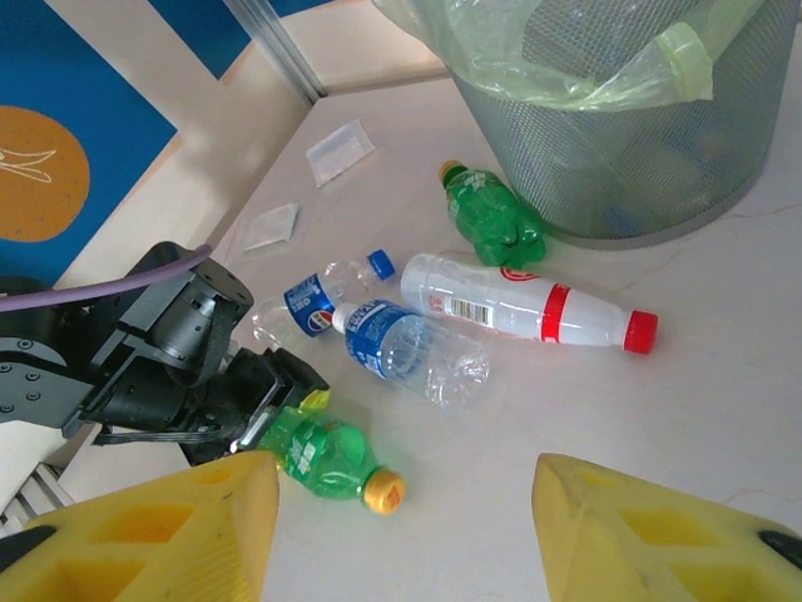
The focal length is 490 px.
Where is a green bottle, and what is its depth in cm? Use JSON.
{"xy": [503, 226], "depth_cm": 42.3}
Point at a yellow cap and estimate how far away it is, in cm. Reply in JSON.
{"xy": [385, 488], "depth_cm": 36.3}
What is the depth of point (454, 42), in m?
0.27
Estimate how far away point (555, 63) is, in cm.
26.2
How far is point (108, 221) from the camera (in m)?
0.68
